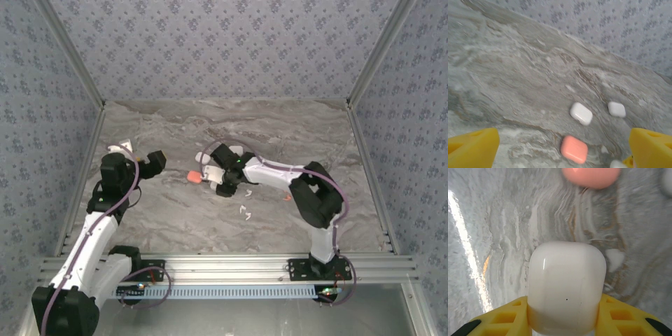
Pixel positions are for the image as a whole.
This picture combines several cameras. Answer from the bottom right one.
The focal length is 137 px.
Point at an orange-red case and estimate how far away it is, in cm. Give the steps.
Location: (591, 175)
Opposite edges: (567, 178), (616, 178)
Apparent size = 616 - 567 = 49 px
Actual size ~ 3.8 cm
Depth = focal length * actual size / apparent size = 137 * 3.8 / 49 = 10.6 cm
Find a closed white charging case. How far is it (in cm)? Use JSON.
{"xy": [566, 291], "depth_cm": 7.2}
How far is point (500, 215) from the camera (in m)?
0.109
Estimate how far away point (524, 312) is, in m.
0.071
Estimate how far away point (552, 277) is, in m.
0.071
